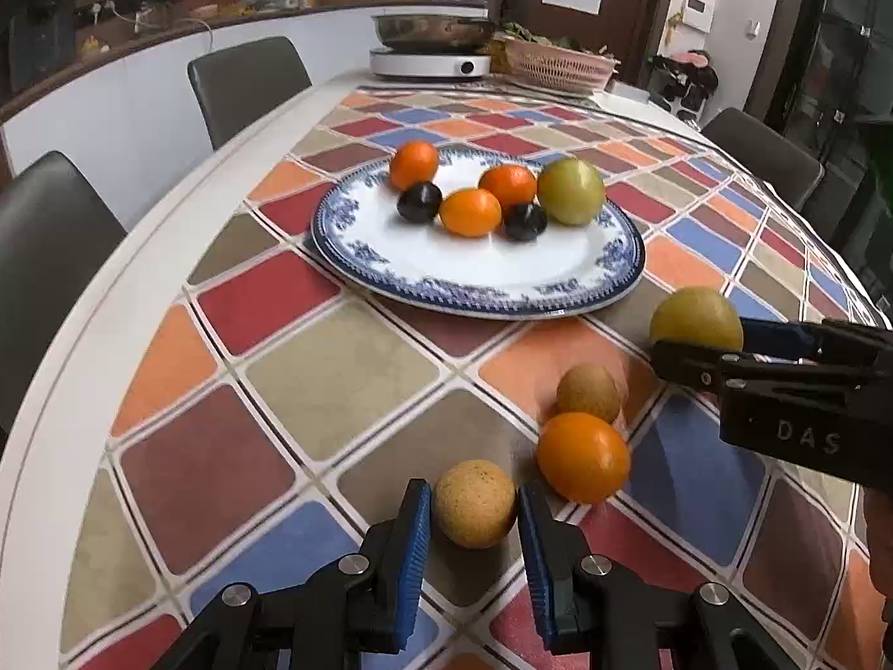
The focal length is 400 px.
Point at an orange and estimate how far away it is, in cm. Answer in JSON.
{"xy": [583, 458], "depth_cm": 12.7}
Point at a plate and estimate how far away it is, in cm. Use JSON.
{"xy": [573, 269], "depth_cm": 22.4}
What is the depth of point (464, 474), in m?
0.117
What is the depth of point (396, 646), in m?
0.066
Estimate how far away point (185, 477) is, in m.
0.128
